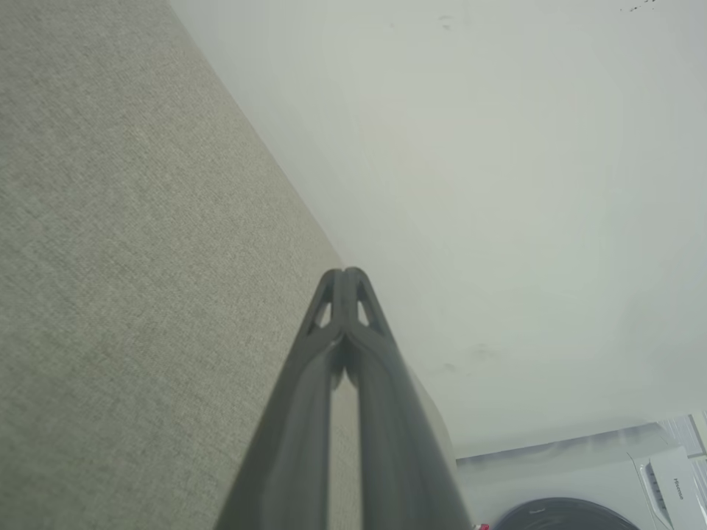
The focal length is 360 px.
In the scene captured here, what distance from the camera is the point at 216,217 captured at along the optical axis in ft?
0.826

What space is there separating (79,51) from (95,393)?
18.2 centimetres

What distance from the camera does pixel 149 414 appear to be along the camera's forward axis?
6.59 inches

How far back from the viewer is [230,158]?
29.7cm

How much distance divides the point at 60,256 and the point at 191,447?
10.8cm

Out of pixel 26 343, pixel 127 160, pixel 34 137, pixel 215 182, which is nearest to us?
pixel 26 343

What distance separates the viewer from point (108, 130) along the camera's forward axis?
0.194 meters

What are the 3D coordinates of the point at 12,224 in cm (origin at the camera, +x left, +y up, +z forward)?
(13.6, 1.6, 14.0)

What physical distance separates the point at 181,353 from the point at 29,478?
78 mm

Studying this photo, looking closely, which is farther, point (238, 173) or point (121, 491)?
point (238, 173)

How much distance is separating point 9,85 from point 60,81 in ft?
0.090

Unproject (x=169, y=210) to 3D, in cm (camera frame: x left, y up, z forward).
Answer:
(10.9, 3.2, 21.5)

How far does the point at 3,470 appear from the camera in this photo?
0.386 feet

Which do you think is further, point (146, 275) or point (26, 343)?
point (146, 275)

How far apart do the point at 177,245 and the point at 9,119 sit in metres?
0.093

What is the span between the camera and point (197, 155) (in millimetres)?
256

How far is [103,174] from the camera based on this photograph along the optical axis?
0.601 feet

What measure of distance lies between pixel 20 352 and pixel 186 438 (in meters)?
0.083

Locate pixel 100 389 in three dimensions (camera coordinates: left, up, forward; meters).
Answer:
(0.106, -0.052, 0.152)

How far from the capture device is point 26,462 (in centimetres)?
12.4

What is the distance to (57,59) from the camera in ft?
0.583

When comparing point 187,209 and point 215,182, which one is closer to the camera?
point 187,209

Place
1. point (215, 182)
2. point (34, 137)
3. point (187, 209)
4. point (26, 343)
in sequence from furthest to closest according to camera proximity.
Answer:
point (215, 182)
point (187, 209)
point (34, 137)
point (26, 343)
